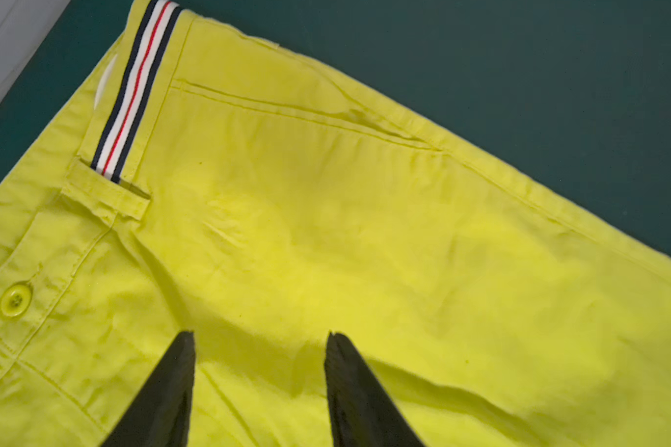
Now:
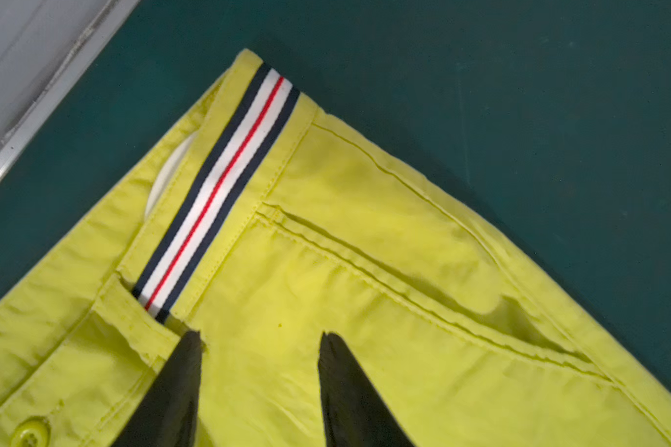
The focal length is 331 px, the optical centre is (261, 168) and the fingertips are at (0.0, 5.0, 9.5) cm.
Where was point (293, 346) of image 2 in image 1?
[214, 178]
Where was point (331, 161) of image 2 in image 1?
[209, 39]
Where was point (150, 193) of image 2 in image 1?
[95, 96]
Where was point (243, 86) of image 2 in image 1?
[142, 10]
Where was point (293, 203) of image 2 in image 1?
[192, 73]
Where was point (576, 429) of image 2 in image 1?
[425, 185]
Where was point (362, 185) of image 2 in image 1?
[234, 51]
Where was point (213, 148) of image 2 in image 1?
[131, 51]
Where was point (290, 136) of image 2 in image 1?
[180, 29]
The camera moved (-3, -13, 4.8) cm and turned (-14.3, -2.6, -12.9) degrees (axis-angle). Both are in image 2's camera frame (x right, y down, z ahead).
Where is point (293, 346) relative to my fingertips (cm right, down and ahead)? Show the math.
In image 1: (214, 178)
Lens distortion: small
Without the rotation = (214, 178) rotated by (14.3, 2.6, 12.9) degrees = (236, 86)
Disparity in y = 86 - 346 = -260 px
Pixels from centre = 86 - 168 = -82 px
Depth = (focal length * move down - pixels from centre * move ahead) / disparity = (331 * (-13) - (-82) * 4.8) / (-260) = (-4303 - (-393.6)) / (-260) = -3909.4 / (-260) = 15.0 cm
Right of the camera ~ 1.4 cm
Down from the camera ~ 7.6 cm
From the fingertips = (right, down, depth) - fingertips = (1.4, 7.6, 15.0) - (0.0, 5.0, 9.5) = (1.4, 2.6, 5.5) cm
Between the fingers? no
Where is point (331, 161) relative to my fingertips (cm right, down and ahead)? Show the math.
In image 1: (209, 39)
Lens distortion: small
Without the rotation = (209, 39) rotated by (14.3, 2.6, 12.9) degrees = (262, -76)
Disparity in y = -76 - 161 = -237 px
Pixels from centre = -76 - 168 = -244 px
Depth = (focal length * move down - pixels from centre * move ahead) / disparity = (331 * (-13) - (-244) * 4.8) / (-237) = (-4303 - (-1171.2)) / (-237) = -3131.8 / (-237) = 13.2 cm
Right of the camera = (x - centre x) * depth / focal length = (331 - 261) * 13.2 / 331 = 2.8 cm
Down from the camera = (y - centre y) * depth / focal length = (161 - 168) * 13.2 / 331 = -0.3 cm
From the fingertips = (right, down, depth) - fingertips = (2.8, -0.3, 13.2) - (0.0, 5.0, 9.5) = (2.8, -5.3, 3.7) cm
Between the fingers? no
